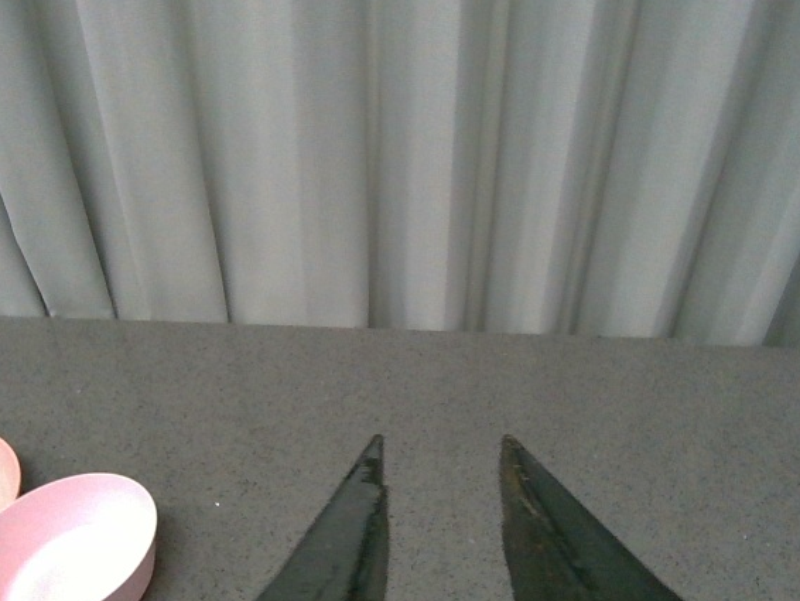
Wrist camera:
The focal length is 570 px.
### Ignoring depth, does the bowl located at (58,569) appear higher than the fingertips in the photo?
no

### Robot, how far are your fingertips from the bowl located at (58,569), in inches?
16.1 inches

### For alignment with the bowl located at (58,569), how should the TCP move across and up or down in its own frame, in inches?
left: 9.4 inches / down: 11.0 inches

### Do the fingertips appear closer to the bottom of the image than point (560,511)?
no

